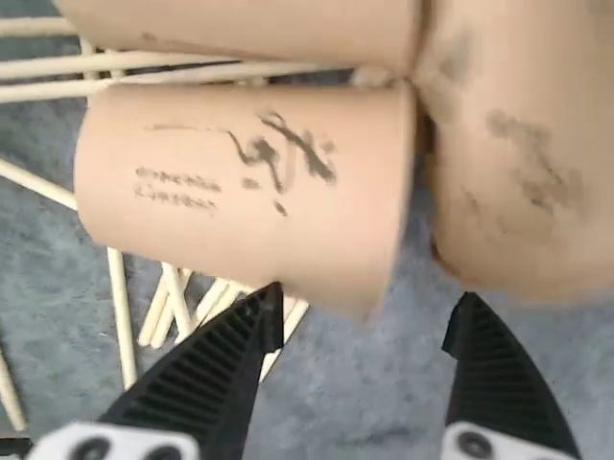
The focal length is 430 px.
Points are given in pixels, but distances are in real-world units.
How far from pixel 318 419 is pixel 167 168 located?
0.168 m

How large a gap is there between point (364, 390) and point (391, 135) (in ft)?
0.514

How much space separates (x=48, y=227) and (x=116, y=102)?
0.088m

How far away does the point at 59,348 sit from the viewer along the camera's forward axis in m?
0.202

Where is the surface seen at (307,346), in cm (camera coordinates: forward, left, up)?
(21.0, 0.5, -5.7)

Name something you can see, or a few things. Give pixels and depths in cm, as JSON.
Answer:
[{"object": "paper cup", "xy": [240, 182], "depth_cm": 10.9}]

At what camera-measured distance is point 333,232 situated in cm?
10.7

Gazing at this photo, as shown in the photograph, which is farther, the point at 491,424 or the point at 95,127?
the point at 95,127

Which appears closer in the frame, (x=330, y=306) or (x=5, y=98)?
(x=330, y=306)

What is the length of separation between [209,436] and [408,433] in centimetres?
18.3

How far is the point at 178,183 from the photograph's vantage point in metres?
0.112

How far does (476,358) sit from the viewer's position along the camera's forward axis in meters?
0.099

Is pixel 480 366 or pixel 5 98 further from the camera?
pixel 5 98

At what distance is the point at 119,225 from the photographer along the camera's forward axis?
12.0cm

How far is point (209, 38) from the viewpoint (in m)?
0.125

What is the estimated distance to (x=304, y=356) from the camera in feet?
0.698

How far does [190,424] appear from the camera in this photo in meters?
0.081

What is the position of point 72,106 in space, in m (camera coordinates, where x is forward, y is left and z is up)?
(0.163, 0.092, 0.046)
